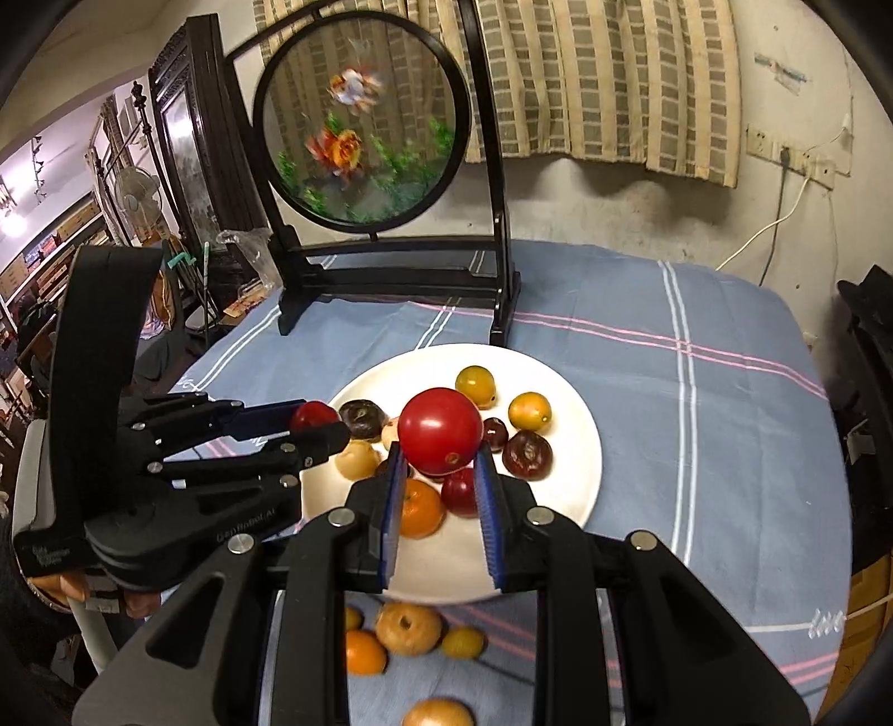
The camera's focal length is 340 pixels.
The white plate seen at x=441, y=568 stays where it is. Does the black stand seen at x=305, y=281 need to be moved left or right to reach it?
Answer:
right
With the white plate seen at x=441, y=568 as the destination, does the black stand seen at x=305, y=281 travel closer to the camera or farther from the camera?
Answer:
closer
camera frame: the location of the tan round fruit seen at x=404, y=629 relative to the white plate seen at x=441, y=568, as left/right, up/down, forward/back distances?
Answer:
1.0 inches to the left, 1.0 inches down, 1.7 inches back
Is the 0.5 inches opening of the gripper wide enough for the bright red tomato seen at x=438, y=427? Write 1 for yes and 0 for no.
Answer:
0
